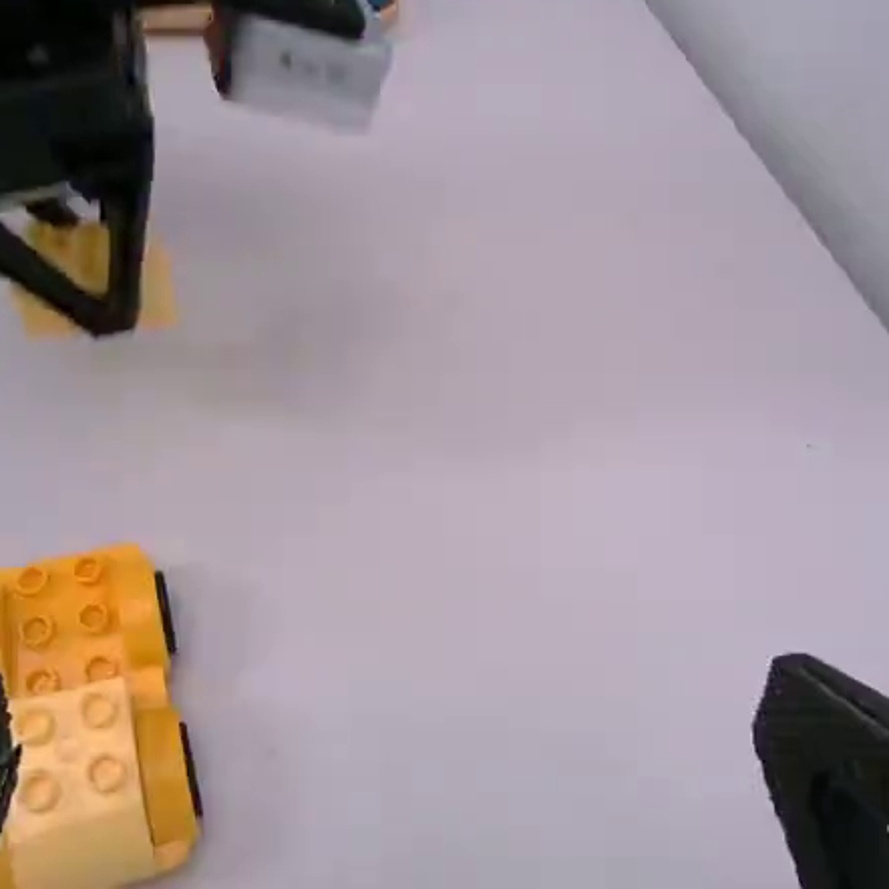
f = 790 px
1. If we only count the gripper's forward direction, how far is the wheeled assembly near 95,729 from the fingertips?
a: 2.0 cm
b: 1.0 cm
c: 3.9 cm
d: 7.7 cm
d
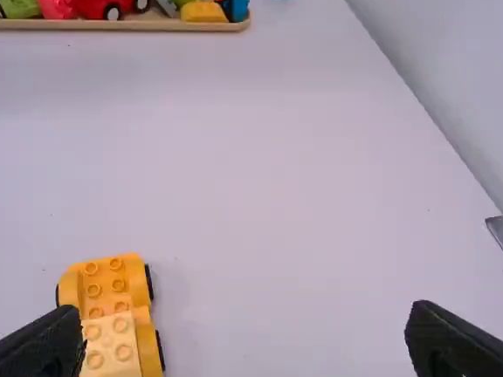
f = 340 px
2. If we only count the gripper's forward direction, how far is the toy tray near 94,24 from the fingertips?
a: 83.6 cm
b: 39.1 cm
b
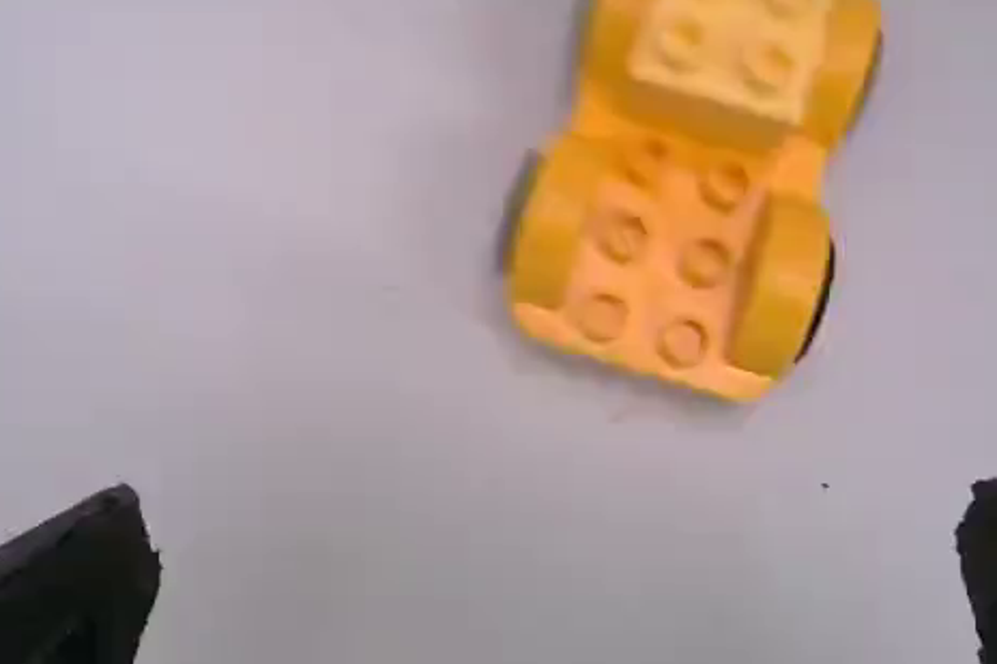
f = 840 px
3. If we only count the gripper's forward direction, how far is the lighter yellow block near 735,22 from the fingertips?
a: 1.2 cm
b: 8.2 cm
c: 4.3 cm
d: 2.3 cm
b
